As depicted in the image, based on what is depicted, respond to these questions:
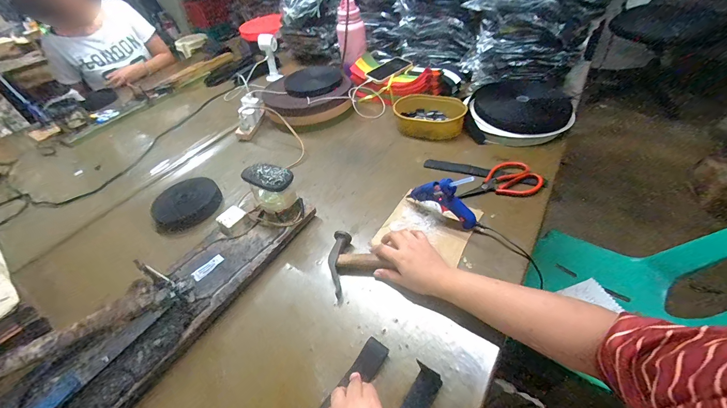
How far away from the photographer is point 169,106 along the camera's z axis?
1.118 meters

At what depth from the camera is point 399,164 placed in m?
0.756

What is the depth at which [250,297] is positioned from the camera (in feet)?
1.718

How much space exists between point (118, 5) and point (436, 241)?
1631 millimetres

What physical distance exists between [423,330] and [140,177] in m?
0.894

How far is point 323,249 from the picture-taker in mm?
584

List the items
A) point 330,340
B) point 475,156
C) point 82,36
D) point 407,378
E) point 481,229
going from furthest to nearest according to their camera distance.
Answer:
point 82,36, point 475,156, point 481,229, point 330,340, point 407,378

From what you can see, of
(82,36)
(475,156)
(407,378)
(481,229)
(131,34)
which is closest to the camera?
(407,378)

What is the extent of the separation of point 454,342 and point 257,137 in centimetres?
75.6

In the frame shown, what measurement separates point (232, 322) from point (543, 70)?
36.49 inches

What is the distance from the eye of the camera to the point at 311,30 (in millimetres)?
1077

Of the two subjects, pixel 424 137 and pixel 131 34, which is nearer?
pixel 424 137

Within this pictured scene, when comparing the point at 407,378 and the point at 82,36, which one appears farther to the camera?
the point at 82,36

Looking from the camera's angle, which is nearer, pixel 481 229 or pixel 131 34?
pixel 481 229

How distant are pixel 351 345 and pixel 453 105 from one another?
2.072 feet

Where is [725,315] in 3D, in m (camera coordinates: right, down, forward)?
(0.745, 0.231, 0.630)

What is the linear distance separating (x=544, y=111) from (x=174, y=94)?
1267 mm

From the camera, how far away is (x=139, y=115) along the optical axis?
1044 millimetres

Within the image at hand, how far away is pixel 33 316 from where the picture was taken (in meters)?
0.497

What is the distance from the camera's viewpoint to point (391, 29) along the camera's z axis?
100.1 centimetres

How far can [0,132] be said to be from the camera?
3.514ft

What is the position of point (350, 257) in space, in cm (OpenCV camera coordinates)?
(-2.2, 9.4, 53.5)

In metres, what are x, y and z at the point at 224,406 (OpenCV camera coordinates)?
(-0.185, 0.271, 0.408)
